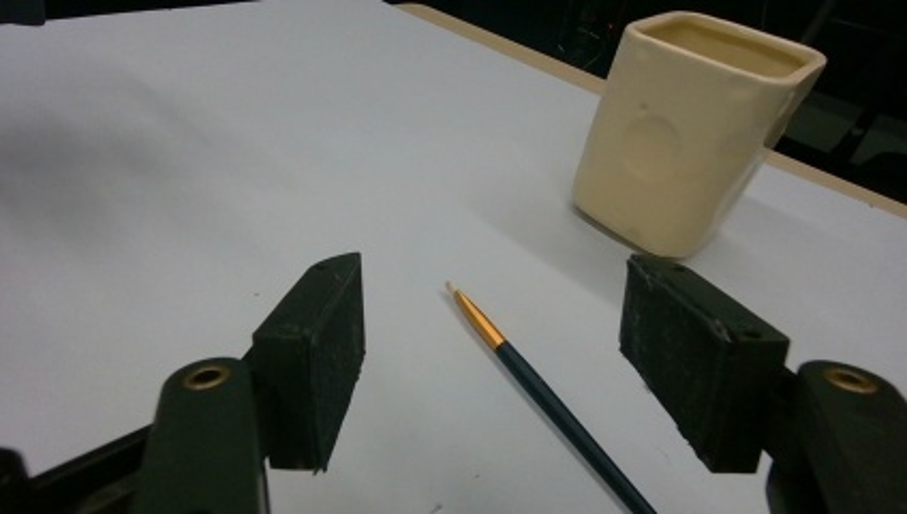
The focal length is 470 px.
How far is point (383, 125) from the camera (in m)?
0.351
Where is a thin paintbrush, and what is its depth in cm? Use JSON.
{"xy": [525, 373], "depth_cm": 19.4}
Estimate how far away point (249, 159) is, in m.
0.295
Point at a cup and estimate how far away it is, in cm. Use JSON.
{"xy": [709, 80], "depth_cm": 20.3}
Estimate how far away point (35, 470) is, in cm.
14.7
